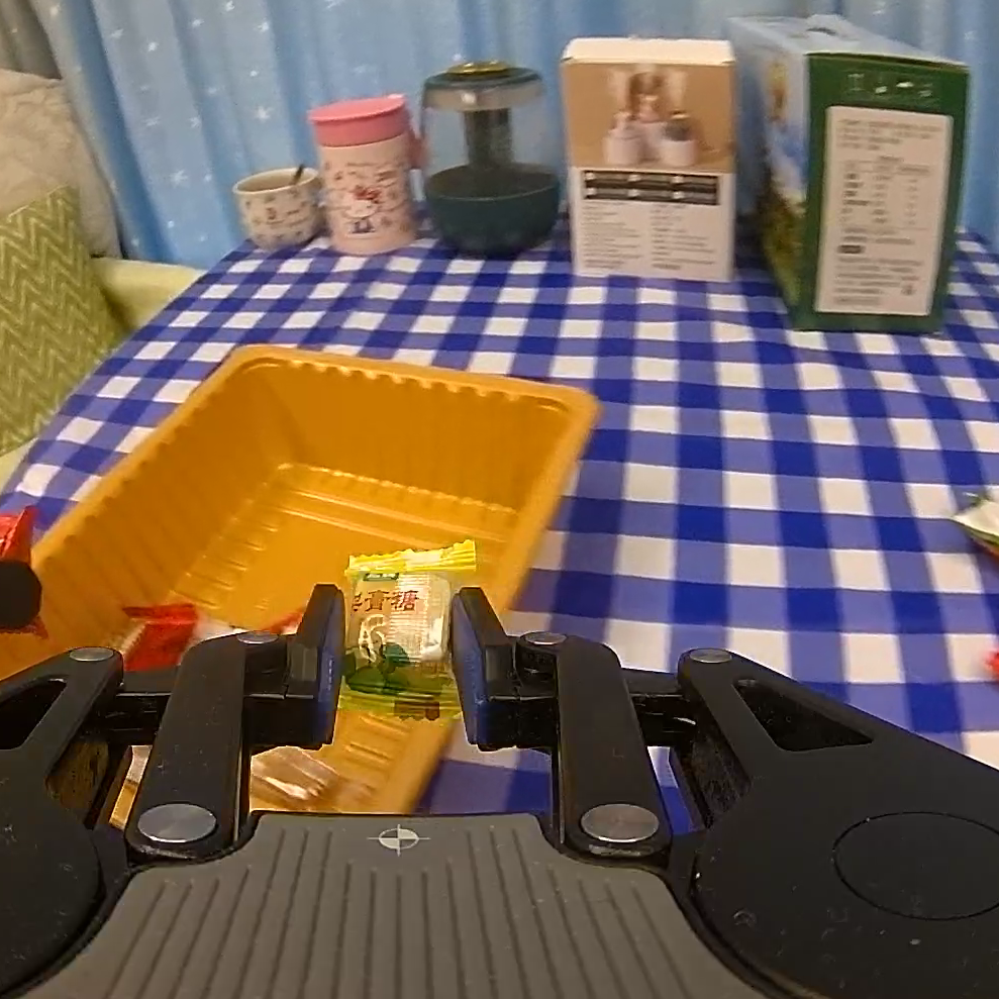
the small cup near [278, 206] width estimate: 82 millimeters
